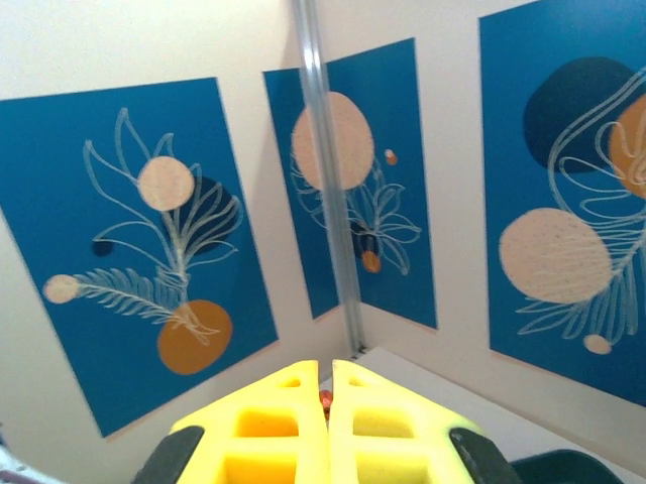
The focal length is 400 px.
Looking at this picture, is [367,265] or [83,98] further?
[367,265]

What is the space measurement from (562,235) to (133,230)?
2.423 feet

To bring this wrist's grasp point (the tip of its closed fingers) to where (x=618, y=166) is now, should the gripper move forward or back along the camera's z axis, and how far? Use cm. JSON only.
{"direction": "forward", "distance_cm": 44.7}

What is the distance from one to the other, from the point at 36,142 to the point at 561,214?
2.736 feet

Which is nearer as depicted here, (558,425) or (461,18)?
(461,18)

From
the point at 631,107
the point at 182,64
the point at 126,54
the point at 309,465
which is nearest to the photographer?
the point at 309,465

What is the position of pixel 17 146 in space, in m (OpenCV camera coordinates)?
(-0.468, -0.147, 0.606)

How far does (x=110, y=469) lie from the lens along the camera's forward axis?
76.5 cm

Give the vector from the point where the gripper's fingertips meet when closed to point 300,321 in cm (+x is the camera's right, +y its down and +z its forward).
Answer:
(-5.4, 16.9, 92.3)

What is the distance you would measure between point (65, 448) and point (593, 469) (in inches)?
35.10

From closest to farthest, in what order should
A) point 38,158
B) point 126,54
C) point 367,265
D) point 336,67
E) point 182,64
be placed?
point 38,158, point 126,54, point 182,64, point 336,67, point 367,265

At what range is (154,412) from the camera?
2.642ft

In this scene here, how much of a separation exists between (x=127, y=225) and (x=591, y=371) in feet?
2.789

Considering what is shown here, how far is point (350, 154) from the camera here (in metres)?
0.936

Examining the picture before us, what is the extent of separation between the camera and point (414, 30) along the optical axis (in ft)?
2.321

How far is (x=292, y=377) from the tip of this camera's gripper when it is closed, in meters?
0.015

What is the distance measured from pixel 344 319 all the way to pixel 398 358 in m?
0.181

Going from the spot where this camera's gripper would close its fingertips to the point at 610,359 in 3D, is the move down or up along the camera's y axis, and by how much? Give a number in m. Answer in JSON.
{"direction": "down", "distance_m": 0.156}

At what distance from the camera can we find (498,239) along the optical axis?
716mm

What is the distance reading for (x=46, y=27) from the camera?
606mm

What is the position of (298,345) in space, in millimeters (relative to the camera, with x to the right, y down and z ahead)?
(-59, 267, 1024)

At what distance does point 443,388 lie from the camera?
35.63 inches

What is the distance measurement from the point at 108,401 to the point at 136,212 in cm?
36.3

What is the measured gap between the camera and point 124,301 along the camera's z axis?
2.423 feet

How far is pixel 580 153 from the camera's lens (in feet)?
1.868

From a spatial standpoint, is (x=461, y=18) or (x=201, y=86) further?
(x=201, y=86)

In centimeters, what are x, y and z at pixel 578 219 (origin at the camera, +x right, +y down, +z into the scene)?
(39.3, -3.5, 60.0)
